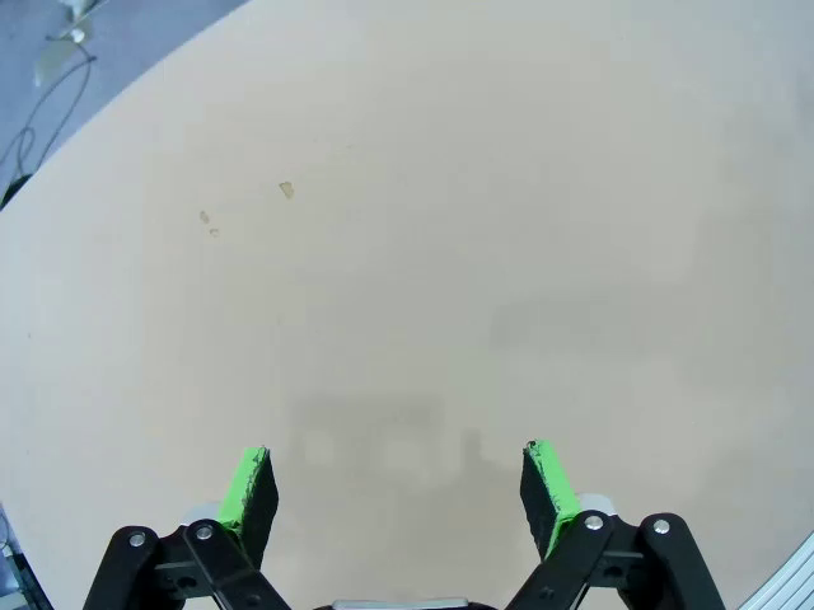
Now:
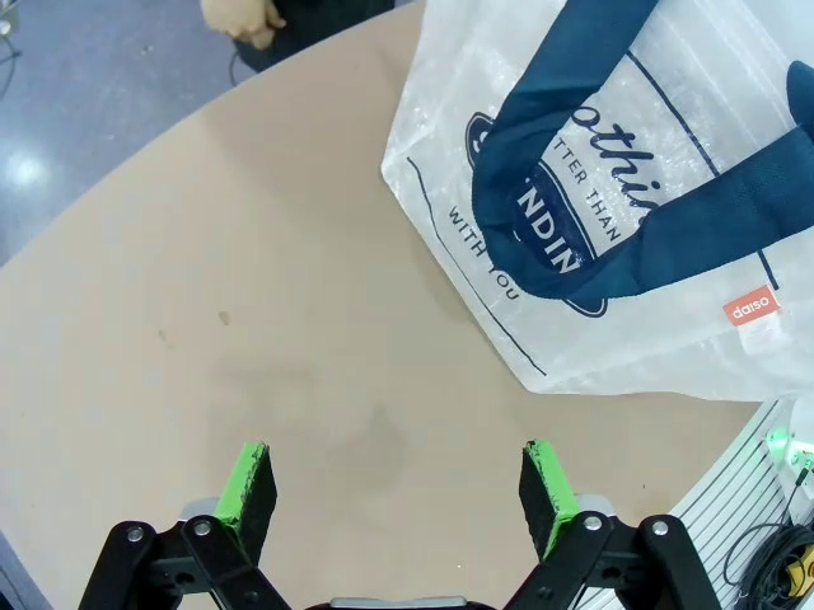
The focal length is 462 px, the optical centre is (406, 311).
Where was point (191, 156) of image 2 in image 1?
[262, 25]
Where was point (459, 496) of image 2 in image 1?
[625, 443]
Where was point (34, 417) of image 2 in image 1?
[42, 334]
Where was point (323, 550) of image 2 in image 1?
[415, 530]
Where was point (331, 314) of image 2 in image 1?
[439, 175]
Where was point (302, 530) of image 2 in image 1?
[384, 496]
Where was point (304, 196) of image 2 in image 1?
[400, 48]
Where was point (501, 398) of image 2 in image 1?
[678, 296]
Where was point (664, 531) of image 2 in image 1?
on the gripper
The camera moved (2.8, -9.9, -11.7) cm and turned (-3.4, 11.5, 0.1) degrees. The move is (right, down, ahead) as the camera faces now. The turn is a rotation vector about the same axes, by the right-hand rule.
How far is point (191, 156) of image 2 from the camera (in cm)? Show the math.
Match in image 1: (262, 25)
Lens distortion: too large to triangulate
Estimated depth: about 37.6 cm
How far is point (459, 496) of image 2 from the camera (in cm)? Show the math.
Match in image 1: (625, 443)
Lens distortion: too large to triangulate
Estimated depth: about 37.3 cm
